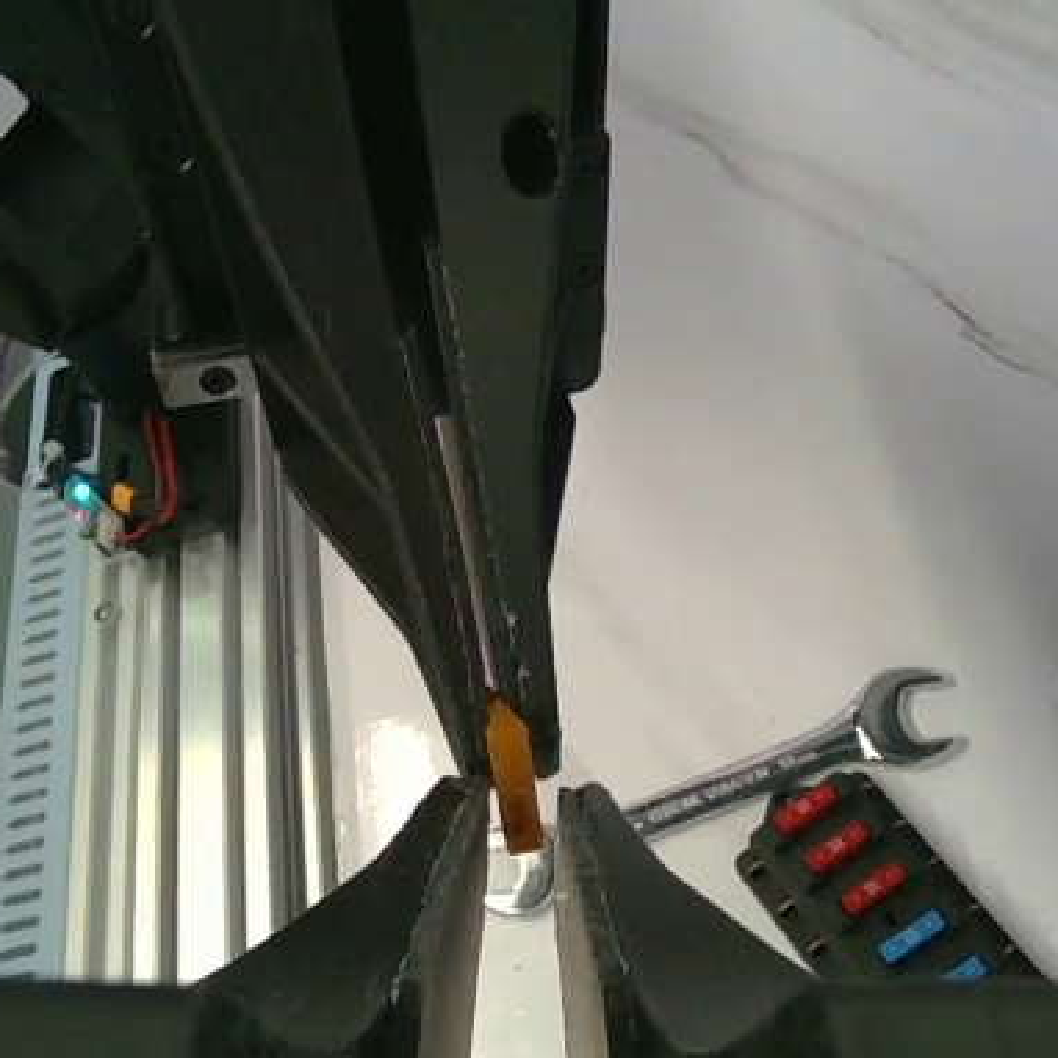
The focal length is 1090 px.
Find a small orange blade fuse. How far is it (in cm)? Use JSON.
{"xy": [510, 740], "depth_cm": 14.6}
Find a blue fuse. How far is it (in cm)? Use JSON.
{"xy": [929, 926], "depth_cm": 29.9}
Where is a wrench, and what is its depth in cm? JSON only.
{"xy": [868, 735], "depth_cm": 35.8}
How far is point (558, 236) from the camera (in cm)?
13.4
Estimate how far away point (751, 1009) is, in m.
0.073
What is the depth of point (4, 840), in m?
0.446
